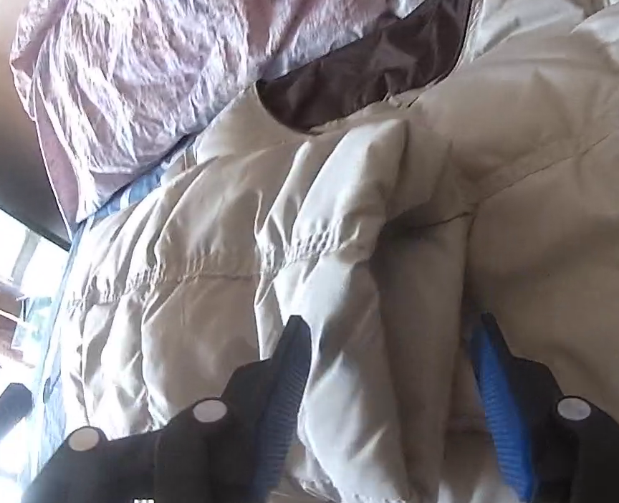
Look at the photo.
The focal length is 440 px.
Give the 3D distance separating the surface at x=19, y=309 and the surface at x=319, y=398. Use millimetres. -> 2499 millimetres
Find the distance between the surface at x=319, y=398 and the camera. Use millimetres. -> 120 millimetres
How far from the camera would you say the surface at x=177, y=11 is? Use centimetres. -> 33.7 centimetres
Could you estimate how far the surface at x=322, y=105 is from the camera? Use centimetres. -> 30.5 centimetres
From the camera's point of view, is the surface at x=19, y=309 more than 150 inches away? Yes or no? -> No
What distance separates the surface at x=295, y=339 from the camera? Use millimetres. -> 110 millimetres
